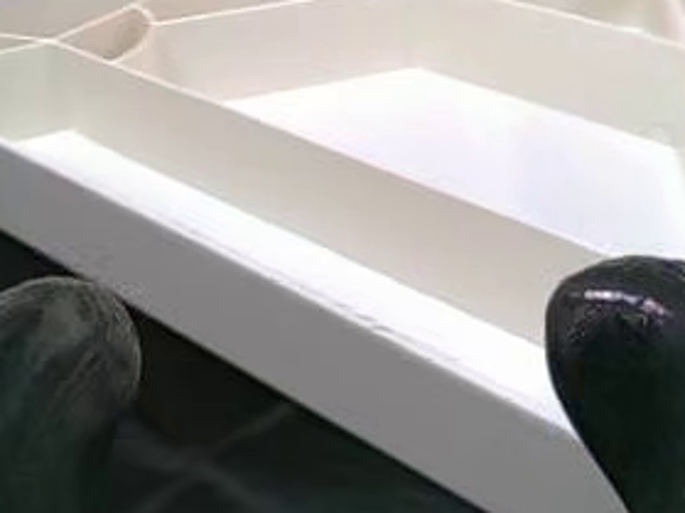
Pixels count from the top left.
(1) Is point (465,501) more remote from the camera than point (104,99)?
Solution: no
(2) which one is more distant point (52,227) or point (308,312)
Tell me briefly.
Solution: That's point (52,227).
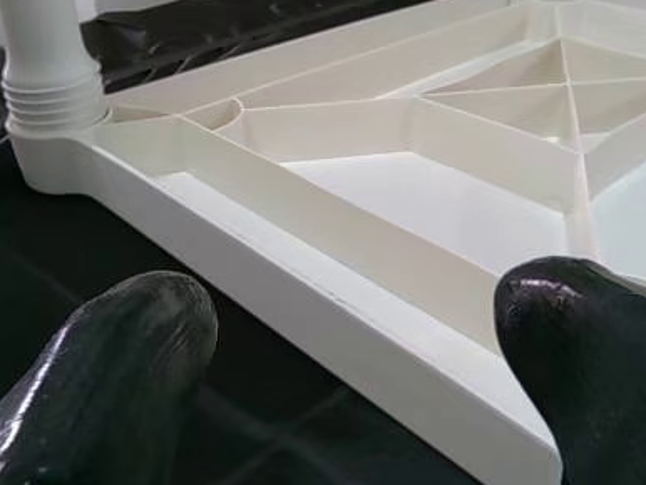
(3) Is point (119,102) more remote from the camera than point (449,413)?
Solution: yes
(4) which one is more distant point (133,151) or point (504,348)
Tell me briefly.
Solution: That's point (133,151).
